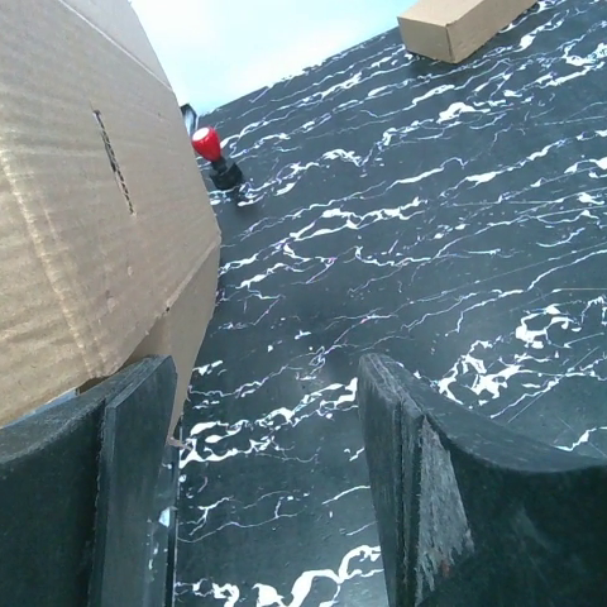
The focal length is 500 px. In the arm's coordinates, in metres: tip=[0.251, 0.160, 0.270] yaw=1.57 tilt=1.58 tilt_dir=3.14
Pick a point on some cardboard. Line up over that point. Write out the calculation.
Cardboard: at (44, 309)
Going straight down, the gripper lands at: (410, 559)
Offset right in the picture: about -0.027 m
Offset up in the picture: about -0.014 m (as if seen from straight overhead; perspective puts the point's pixel above the landing spot)
Picture right, in the arm's axes = (cos(yaw), sin(yaw)) = (cos(1.57), sin(1.57)) = (0.001, 1.000)
Picture up, in the arm's axes = (-sin(yaw), cos(yaw)) = (-1.000, 0.001)
Move = offset right * picture right + offset up * picture up = -0.027 * (0.001, 1.000) + (-0.014) * (-1.000, 0.001) = (0.014, -0.027) m
Target = tip + move = (0.251, 0.160) + (0.014, -0.027) = (0.265, 0.133) m
Length of the move = sqrt(0.014^2 + (-0.027)^2) = 0.030 m
Lined up already (within 0.02 m)? 0.030 >= 0.02, so no
